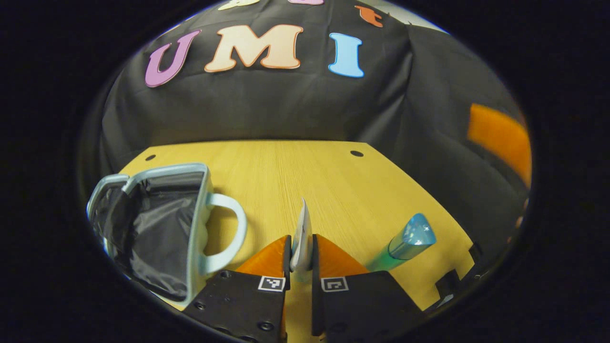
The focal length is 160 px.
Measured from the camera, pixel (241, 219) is 7.4 in away.
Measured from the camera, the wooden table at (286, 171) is 15.8 in away.
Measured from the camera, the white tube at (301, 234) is 4.4 in away.
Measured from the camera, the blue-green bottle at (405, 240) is 4.0 in away.
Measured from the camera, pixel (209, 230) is 8.1 in away.
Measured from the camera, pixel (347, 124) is 25.3 in away.
